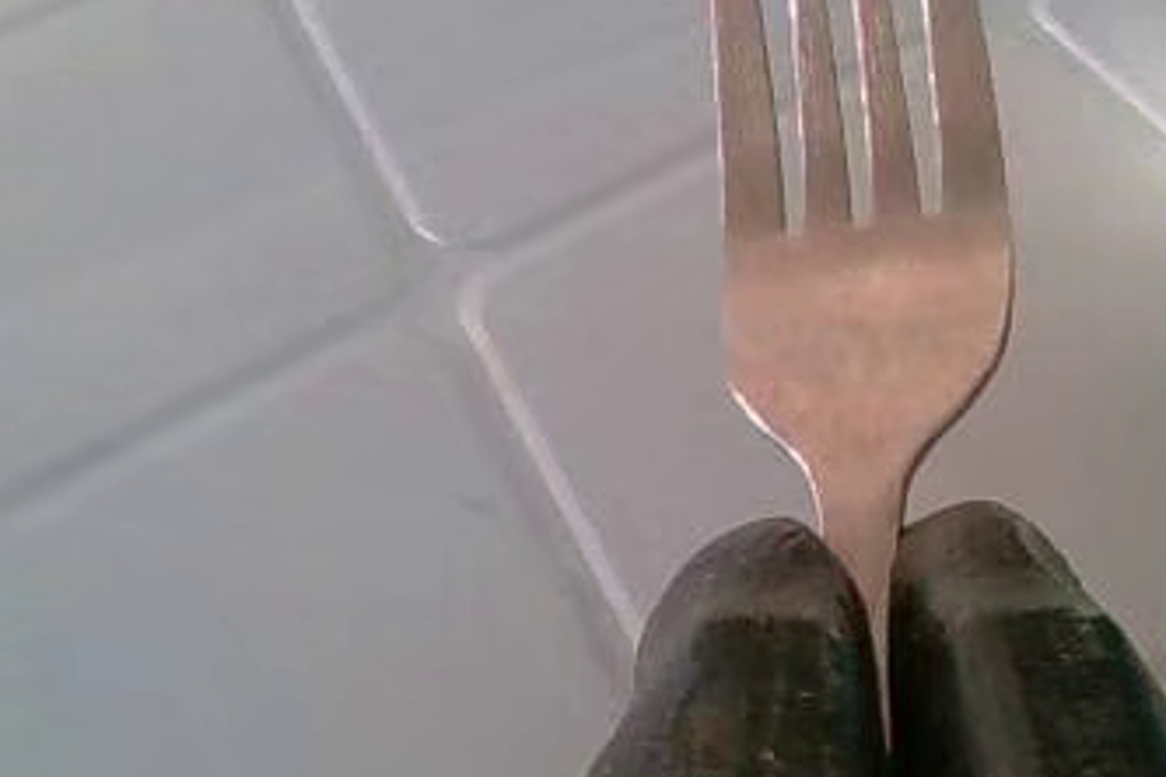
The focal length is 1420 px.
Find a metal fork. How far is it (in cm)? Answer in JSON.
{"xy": [870, 320], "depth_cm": 11.0}
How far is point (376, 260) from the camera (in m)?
0.20
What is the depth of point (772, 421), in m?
0.11
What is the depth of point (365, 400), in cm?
18.2
